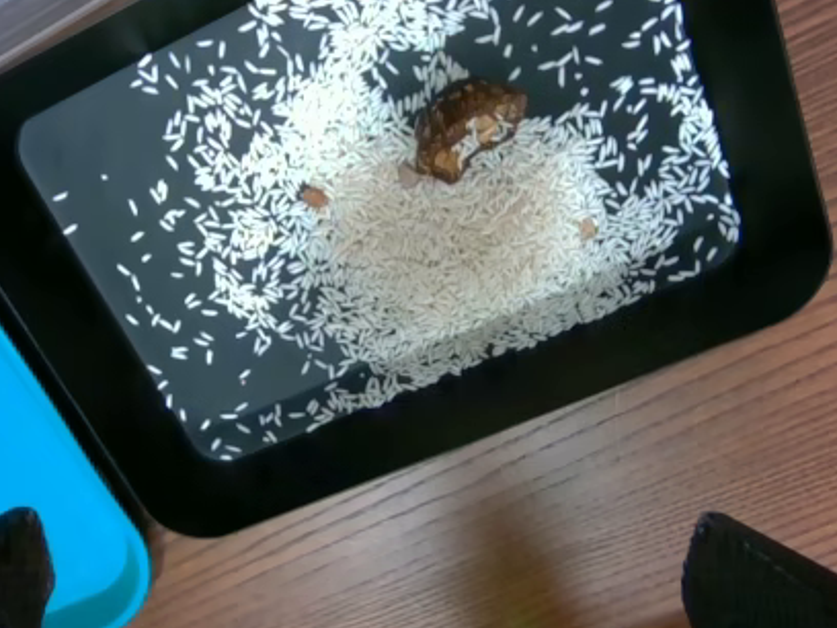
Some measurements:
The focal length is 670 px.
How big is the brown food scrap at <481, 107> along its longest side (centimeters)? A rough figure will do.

4 centimeters

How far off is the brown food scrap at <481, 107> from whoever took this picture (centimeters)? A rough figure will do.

23 centimeters

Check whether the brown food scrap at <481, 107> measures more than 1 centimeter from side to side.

yep

